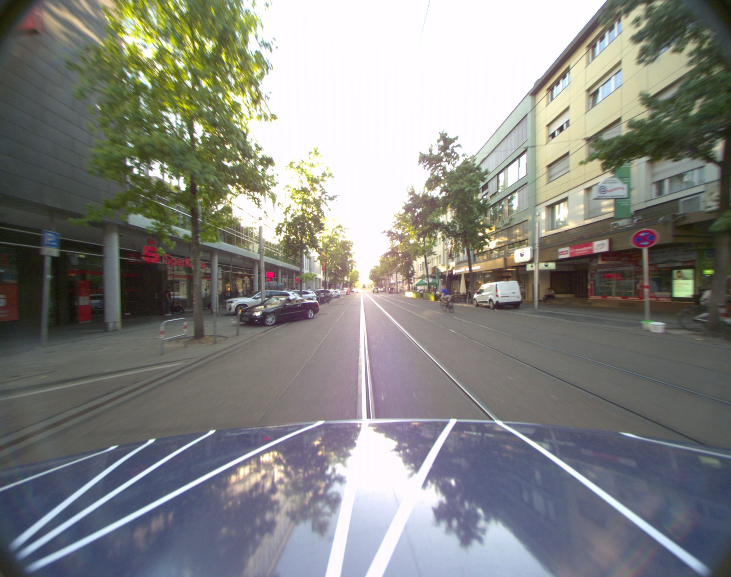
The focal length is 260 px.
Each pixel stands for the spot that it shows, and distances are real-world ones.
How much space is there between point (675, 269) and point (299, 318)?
62.3 feet

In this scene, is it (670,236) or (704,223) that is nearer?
(704,223)

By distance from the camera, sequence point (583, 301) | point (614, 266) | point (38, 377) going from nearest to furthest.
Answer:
1. point (38, 377)
2. point (614, 266)
3. point (583, 301)

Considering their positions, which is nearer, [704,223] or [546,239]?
[704,223]

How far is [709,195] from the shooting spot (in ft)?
27.6

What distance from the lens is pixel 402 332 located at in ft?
30.9

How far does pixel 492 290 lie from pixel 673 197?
8.76m

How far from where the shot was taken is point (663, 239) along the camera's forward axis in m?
9.77

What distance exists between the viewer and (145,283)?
1549 centimetres

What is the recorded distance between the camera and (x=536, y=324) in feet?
35.2

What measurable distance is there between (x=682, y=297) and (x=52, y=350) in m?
23.1

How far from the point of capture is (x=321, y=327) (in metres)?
11.5

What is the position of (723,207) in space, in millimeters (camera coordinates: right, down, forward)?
(9581, -2240, 6894)

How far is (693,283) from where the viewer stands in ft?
35.7

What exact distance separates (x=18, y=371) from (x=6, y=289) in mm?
6249

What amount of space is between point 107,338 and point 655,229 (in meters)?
20.7

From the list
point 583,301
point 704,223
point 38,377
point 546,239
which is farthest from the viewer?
point 546,239

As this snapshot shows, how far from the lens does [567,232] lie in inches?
687

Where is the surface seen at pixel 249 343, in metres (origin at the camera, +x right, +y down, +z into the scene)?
(-3.87, 1.74, 8.49)

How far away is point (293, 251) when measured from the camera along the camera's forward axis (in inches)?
869

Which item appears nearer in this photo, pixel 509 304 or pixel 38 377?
pixel 38 377

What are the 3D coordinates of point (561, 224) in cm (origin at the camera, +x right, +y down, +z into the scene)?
(1394, -475, 1838)

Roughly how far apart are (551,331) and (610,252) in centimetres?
634
